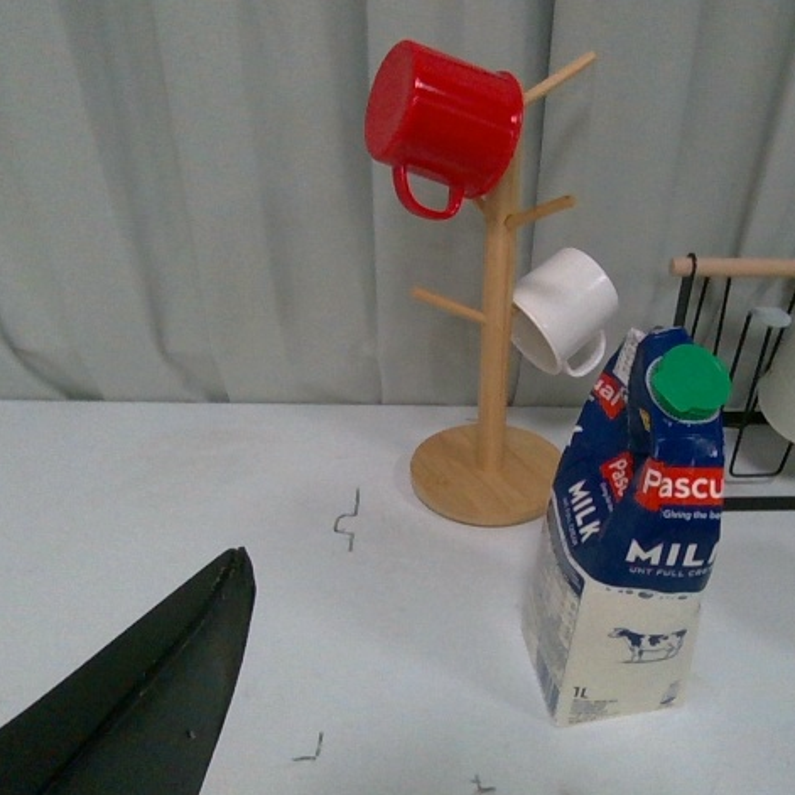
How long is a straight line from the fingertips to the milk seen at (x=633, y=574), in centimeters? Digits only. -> 21.1
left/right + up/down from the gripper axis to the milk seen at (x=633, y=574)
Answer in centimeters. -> right by 6.9; down by 13.9
